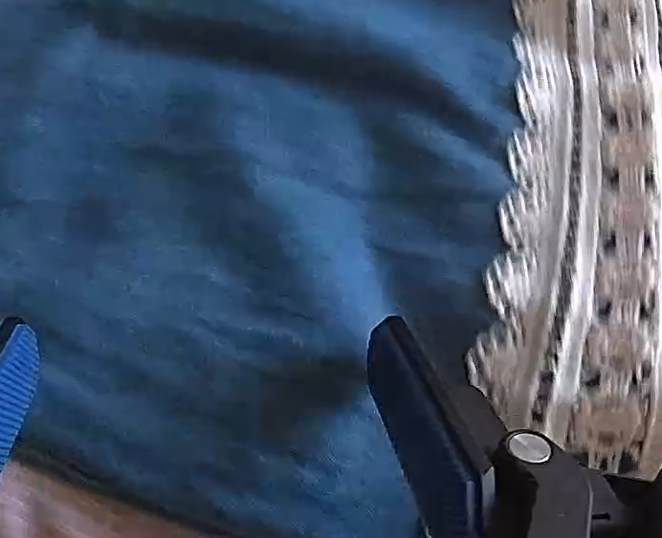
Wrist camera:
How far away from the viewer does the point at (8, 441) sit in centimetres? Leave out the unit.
9.1
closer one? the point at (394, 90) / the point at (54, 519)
point at (54, 519)
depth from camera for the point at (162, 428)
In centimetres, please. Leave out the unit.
12.9
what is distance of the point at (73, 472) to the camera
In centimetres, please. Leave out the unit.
12.7
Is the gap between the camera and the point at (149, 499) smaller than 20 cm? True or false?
true
